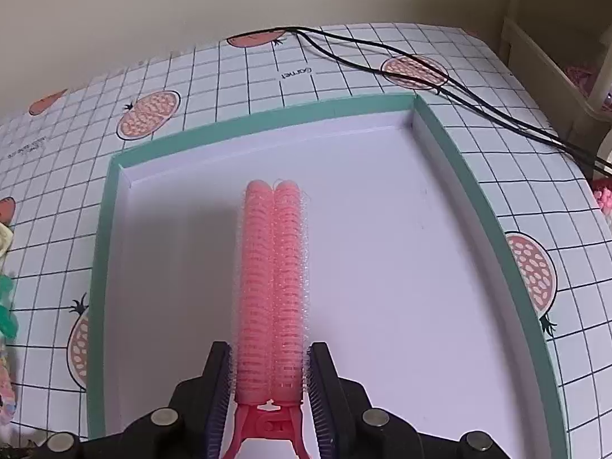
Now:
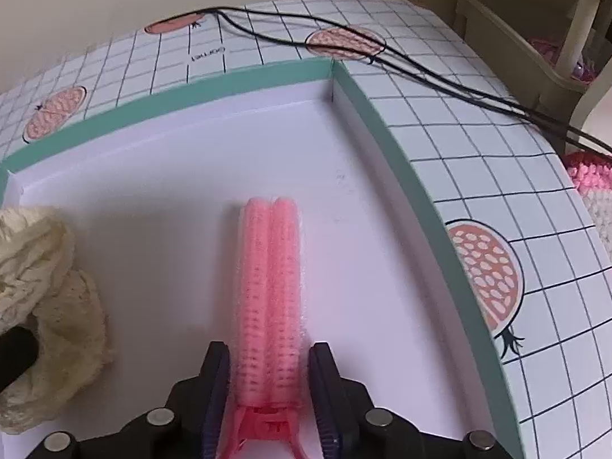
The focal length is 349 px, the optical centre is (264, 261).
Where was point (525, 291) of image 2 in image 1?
[558, 289]
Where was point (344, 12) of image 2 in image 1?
[409, 40]
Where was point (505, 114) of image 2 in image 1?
[545, 144]
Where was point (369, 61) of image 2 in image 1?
[437, 92]
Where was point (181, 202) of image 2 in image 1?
hidden
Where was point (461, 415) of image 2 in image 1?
[512, 378]
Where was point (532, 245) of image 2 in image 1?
[564, 253]
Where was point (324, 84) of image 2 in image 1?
[407, 114]
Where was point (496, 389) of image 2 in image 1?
[539, 354]
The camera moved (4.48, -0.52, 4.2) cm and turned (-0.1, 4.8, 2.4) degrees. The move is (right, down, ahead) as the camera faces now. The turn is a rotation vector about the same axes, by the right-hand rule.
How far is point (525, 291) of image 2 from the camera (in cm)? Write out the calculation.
Match in image 1: (558, 289)
Lens distortion: too large to triangulate
Depth ≈ 13.7 cm
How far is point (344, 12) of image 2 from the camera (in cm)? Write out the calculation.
Match in image 1: (409, 40)
Lens distortion: too large to triangulate
Depth ≈ 26.6 cm
